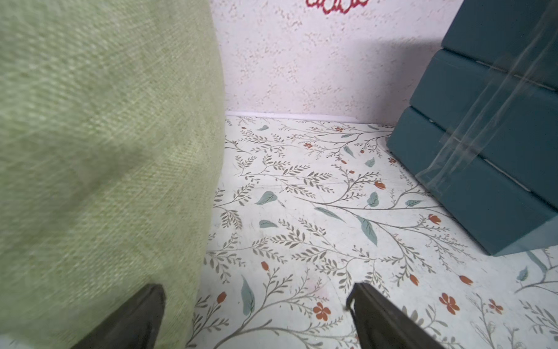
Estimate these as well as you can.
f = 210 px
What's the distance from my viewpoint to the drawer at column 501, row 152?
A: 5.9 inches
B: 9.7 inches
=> B: 9.7 inches
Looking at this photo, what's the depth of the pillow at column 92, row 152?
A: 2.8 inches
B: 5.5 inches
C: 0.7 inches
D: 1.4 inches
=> A: 2.8 inches
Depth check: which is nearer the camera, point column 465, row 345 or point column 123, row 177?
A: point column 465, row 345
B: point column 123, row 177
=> B: point column 123, row 177
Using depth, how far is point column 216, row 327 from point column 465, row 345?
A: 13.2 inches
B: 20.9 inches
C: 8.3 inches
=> C: 8.3 inches
